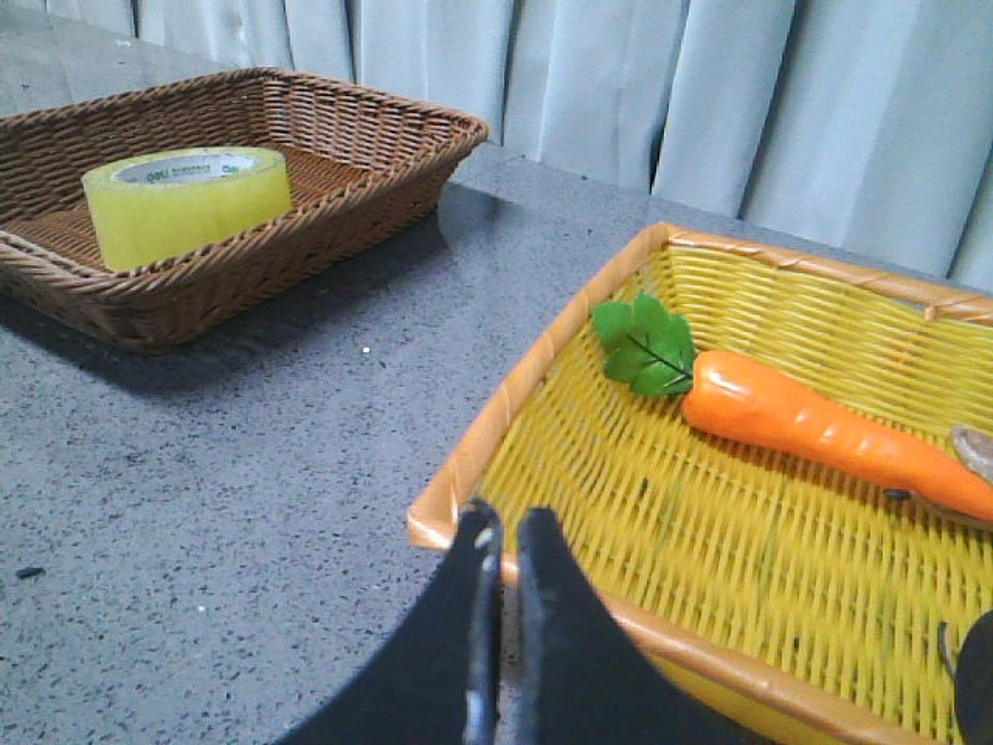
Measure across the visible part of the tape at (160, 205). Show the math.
True span ~ 10.6 cm
Edges: (94, 222), (286, 172)
Span in the image = sqrt((286 - 94)**2 + (222 - 172)**2) = 198 px
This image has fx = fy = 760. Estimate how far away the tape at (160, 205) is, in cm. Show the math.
Distance from the camera = focal length * true span / span in the image = 760 * 10.6 / 198 = 40.7 cm
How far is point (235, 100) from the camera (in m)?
0.630
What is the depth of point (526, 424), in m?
0.297
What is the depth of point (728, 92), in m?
0.596
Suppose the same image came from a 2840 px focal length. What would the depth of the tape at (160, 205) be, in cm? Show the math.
Distance from the camera = focal length * true span / span in the image = 2840 * 10.6 / 198 = 152.0 cm
